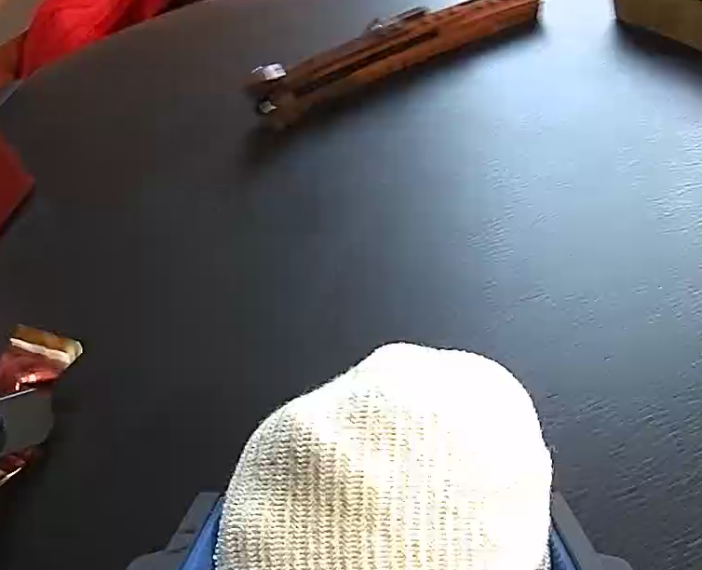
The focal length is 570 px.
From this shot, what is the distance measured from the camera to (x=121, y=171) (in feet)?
0.93

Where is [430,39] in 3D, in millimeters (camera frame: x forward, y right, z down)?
(259, 37, -120)

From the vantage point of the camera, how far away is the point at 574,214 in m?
0.18

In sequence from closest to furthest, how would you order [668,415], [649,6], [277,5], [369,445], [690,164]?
[369,445]
[668,415]
[690,164]
[649,6]
[277,5]

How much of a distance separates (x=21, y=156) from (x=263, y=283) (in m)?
0.27

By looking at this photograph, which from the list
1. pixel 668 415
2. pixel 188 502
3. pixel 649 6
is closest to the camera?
pixel 668 415

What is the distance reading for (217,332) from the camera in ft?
0.62

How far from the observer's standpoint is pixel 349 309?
7.11 inches

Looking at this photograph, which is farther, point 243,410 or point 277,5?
point 277,5

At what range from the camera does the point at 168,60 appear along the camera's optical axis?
0.37m

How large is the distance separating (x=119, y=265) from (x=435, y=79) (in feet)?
0.54

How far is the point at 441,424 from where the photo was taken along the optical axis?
0.10 meters

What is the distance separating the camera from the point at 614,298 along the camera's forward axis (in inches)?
6.20

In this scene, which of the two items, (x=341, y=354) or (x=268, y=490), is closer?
(x=268, y=490)

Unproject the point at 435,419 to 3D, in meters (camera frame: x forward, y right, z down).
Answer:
(0.096, 0.014, 0.023)

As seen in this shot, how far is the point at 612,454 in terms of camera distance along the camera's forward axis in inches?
5.05

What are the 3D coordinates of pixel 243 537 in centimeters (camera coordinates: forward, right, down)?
(9.4, -2.0, 4.5)

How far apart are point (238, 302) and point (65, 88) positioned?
1.095 ft

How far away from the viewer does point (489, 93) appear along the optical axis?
23.9cm

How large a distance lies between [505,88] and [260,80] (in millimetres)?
108

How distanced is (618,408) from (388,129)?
151 mm

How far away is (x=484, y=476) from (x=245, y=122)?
22.8cm

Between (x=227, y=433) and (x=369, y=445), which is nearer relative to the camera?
(x=369, y=445)
